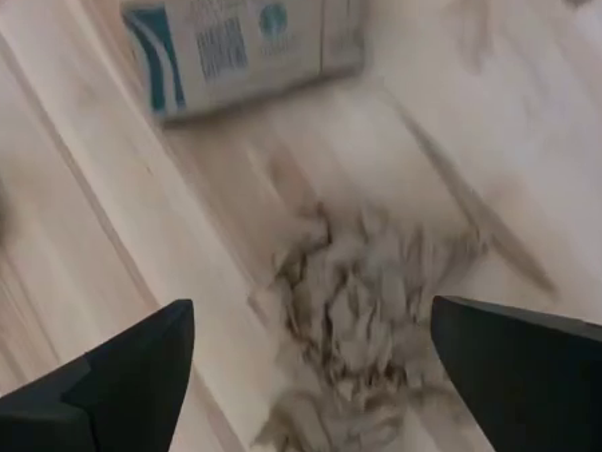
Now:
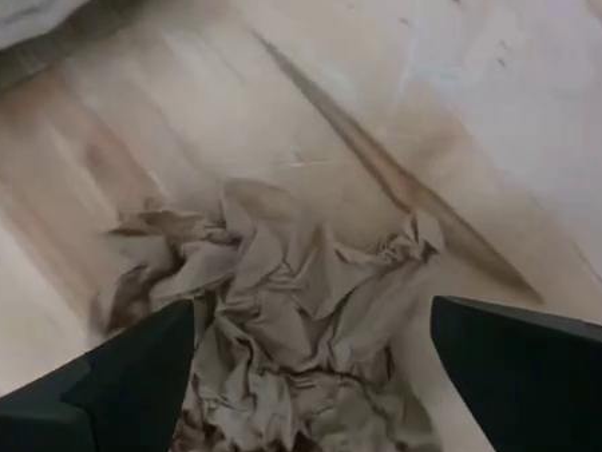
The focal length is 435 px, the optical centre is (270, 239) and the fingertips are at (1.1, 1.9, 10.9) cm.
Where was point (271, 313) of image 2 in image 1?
[387, 283]
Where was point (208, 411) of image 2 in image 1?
[334, 342]
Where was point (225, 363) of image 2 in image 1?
[353, 312]
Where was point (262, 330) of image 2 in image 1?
[381, 294]
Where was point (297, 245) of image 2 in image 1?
[407, 243]
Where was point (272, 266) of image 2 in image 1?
[392, 255]
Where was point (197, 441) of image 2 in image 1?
[316, 363]
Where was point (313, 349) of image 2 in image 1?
[407, 308]
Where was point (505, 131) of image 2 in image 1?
[545, 184]
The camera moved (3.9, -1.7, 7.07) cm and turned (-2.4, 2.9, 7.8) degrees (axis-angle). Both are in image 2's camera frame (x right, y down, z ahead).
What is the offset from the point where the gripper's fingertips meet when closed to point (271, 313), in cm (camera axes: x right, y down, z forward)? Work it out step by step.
Match in image 1: (387, 283)
Lens distortion: small
With the camera's turn undone = (387, 283) rotated by (2.4, -2.9, -7.8) degrees = (367, 250)
Shift in x = 367 - 271 = 96 px
Pixels from centre = 367 - 270 = 97 px
Depth = (focal length · move right - pixels from centre · move ahead) / shift = (435 · 3.9 - 97 · 7.07) / 96 = (1696.5 - 685.79) / 96 = 1010.71 / 96 = 10.5 cm
Right of the camera = (x - centre x) · depth / focal length = (271 - 270) · 10.5 / 435 = 0.0 cm
Down from the camera = (y - centre y) · depth / focal length = (313 - 239) · 10.5 / 435 = 1.8 cm
From the fingertips = (right, down, depth) - fingertips = (0.0, 1.8, 10.5) - (1.1, 1.9, 10.9) = (-1.1, -0.1, -0.4) cm
If I closed now, would that point be between the fingertips? yes
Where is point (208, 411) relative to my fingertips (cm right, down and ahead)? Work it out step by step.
Match in image 1: (334, 342)
Lens distortion: small
With the camera's turn undone = (334, 342) rotated by (2.4, -2.9, -7.8) degrees = (323, 314)
Shift in x = 323 - 208 = 115 px
Pixels from centre = 323 - 270 = 53 px
Depth = (focal length · move right - pixels from centre · move ahead) / shift = (435 · 3.9 - 53 · 7.07) / 115 = (1696.5 - 374.71) / 115 = 1321.79 / 115 = 11.5 cm
Right of the camera = (x - centre x) · depth / focal length = (208 - 270) · 11.5 / 435 = -1.6 cm
Down from the camera = (y - centre y) · depth / focal length = (411 - 239) · 11.5 / 435 = 4.5 cm
From the fingertips = (right, down, depth) - fingertips = (-1.6, 4.5, 11.5) - (1.1, 1.9, 10.9) = (-2.7, 2.6, 0.6) cm
If I closed now, would that point be between the fingertips? no
